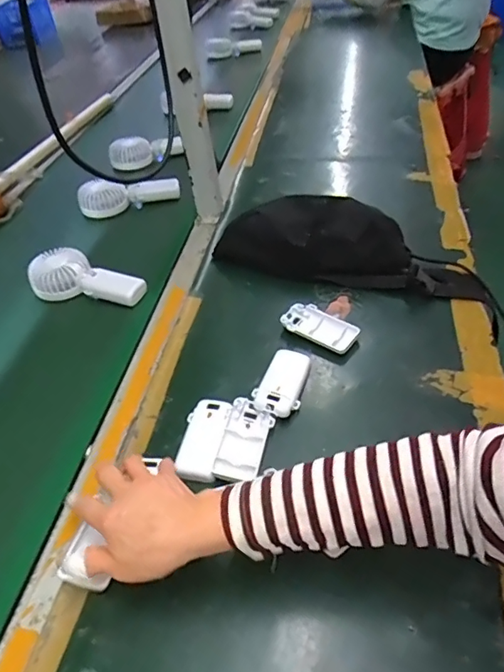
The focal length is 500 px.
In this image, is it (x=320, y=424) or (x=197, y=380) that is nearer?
(x=320, y=424)

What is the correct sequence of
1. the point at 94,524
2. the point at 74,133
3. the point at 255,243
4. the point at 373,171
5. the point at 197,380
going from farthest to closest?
1. the point at 74,133
2. the point at 373,171
3. the point at 255,243
4. the point at 197,380
5. the point at 94,524

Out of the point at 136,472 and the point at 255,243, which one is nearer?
the point at 136,472

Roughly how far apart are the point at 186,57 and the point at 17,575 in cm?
69.6

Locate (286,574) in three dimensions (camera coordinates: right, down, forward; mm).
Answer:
(28, 194, 404)

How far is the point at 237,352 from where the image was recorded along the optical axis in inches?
24.39

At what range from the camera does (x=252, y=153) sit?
3.607 feet

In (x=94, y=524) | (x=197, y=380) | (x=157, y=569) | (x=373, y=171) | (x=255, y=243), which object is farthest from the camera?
(x=373, y=171)

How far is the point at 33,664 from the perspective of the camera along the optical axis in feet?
1.253

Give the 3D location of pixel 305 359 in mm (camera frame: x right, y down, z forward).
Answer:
(63, 28, 585)

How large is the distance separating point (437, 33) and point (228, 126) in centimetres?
159.3

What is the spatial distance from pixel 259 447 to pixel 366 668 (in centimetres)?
20.7

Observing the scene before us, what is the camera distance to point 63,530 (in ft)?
1.518

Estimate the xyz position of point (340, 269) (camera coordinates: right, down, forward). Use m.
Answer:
(0.125, -0.093, 0.699)

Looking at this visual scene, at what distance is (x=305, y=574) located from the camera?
40.6 cm

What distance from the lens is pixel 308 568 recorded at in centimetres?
41.0

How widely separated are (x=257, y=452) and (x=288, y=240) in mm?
343

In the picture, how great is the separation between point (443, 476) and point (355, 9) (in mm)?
2520

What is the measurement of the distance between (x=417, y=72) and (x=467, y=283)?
1.077 metres

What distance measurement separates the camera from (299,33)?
2.179 metres

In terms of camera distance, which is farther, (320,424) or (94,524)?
(320,424)

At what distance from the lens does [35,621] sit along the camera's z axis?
405mm

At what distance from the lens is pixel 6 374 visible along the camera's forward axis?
2.201 feet
